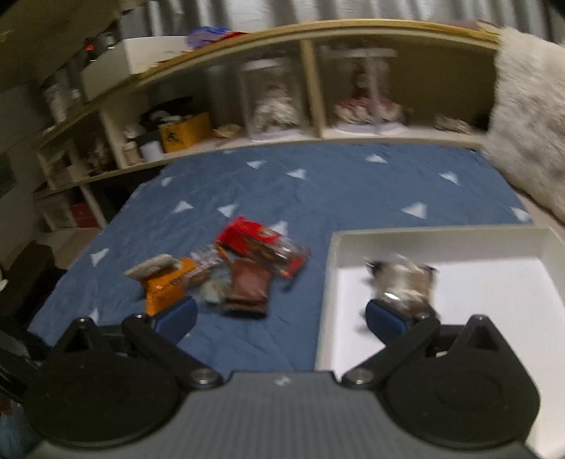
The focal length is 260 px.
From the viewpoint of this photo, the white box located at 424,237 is 27 cm away.
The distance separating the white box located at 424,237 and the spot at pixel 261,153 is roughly 42 cm.
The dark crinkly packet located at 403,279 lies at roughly 24 cm from the camera.
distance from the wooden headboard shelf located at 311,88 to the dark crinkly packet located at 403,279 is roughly 47 cm
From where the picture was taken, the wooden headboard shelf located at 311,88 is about 52 cm away.
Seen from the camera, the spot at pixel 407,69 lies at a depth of 60 cm.
